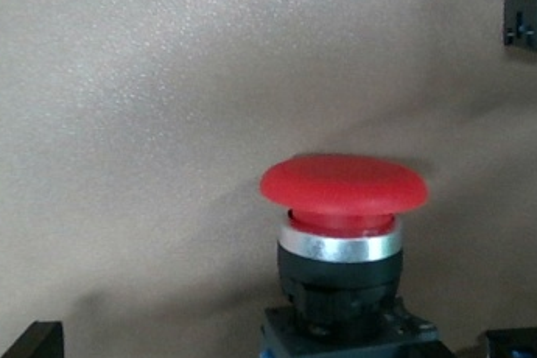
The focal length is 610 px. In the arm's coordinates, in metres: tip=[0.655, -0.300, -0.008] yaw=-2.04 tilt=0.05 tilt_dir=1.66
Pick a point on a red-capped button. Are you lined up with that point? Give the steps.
Red-capped button: pixel (341, 259)
Spot straight below the gripper: (242, 337)
Error right in the picture ≈ 0.025 m
Error up in the picture ≈ 0.032 m
Picture right, in the arm's axes = (cos(yaw), sin(yaw)) = (cos(-2.04), sin(-2.04)) = (-0.452, -0.892)
Picture up, in the arm's axes = (-sin(yaw), cos(yaw)) = (0.892, -0.452)
Move = error right · picture right + error up · picture up = 0.025 · (-0.452, -0.892) + 0.032 · (0.892, -0.452) = (0.017, -0.037) m
New position = tip + move = (0.655, -0.300) + (0.017, -0.037) = (0.672, -0.337) m
Length of the move = √(0.017² + (-0.037)²) = 0.041 m
Lined up (within 0.02 m)? 0.041 ≥ 0.02, so no
